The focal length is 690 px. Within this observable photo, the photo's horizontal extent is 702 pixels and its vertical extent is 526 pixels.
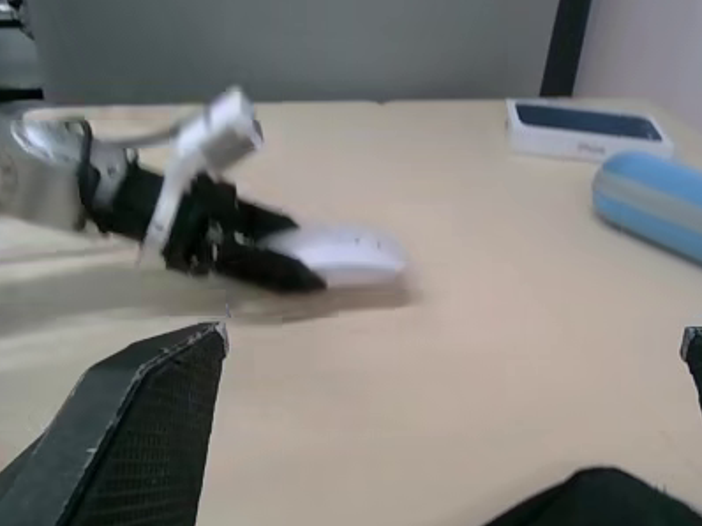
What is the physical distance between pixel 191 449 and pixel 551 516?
0.262 metres

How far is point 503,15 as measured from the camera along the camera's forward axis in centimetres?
87.4

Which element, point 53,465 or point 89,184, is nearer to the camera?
point 53,465

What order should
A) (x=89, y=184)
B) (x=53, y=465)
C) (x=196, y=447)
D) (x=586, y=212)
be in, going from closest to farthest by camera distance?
(x=53, y=465) → (x=196, y=447) → (x=89, y=184) → (x=586, y=212)

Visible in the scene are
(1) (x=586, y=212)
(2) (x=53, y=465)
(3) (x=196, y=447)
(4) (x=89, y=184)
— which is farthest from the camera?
(1) (x=586, y=212)

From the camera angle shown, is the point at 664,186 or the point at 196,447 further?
the point at 664,186

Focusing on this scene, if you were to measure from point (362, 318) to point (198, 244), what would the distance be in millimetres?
120

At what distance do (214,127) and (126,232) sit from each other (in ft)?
0.271

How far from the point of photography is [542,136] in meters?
0.747

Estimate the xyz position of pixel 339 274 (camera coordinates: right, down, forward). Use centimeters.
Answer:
(-0.7, 0.7, 45.9)

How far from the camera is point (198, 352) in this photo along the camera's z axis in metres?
0.093

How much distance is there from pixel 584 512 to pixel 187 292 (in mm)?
292

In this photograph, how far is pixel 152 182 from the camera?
16.84 inches

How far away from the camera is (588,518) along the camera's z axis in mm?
309

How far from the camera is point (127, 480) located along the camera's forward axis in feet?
0.228

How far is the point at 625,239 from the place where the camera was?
59.7cm

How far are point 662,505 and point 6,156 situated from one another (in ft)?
1.253

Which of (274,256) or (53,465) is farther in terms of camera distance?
(274,256)

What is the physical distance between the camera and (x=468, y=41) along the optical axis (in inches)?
34.32

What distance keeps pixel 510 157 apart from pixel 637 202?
20.5 cm

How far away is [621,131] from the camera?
76.9cm

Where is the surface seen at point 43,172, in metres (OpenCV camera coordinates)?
(-0.172, -0.051, 0.399)

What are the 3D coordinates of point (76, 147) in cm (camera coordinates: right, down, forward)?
(-15.8, -6.7, 41.3)
